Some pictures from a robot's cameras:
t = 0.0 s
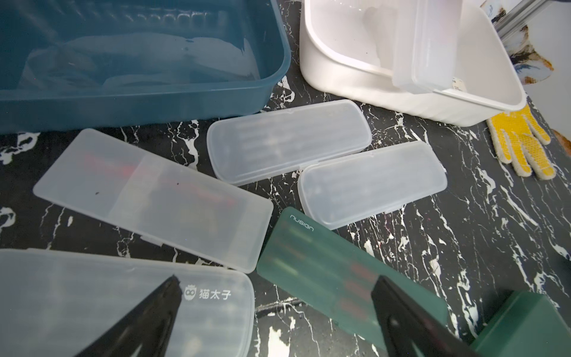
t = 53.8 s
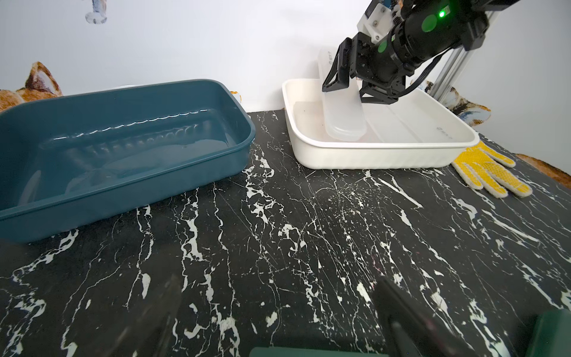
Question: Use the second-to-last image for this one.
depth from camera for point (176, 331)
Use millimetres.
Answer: approx. 167 mm

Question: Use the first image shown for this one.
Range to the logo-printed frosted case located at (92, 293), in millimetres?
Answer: approx. 165 mm

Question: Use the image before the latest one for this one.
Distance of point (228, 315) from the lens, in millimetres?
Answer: approx. 175 mm

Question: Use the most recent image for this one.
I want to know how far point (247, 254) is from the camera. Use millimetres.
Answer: approx. 261 mm

